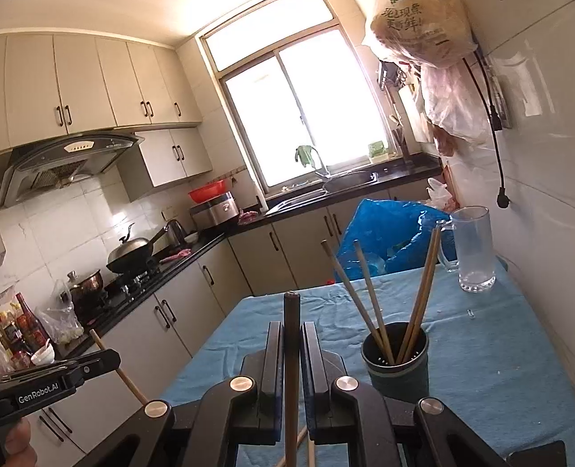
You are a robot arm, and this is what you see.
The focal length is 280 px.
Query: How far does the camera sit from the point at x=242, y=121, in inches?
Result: 88.3 in.
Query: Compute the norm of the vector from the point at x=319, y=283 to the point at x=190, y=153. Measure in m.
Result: Looks like 1.451 m.
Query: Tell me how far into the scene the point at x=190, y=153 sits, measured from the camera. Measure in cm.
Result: Looks like 210.4 cm.
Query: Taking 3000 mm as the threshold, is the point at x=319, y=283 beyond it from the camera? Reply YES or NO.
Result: NO
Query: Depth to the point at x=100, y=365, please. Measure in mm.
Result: It's 161 mm away.
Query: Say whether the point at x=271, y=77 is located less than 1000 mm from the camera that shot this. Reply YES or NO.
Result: NO
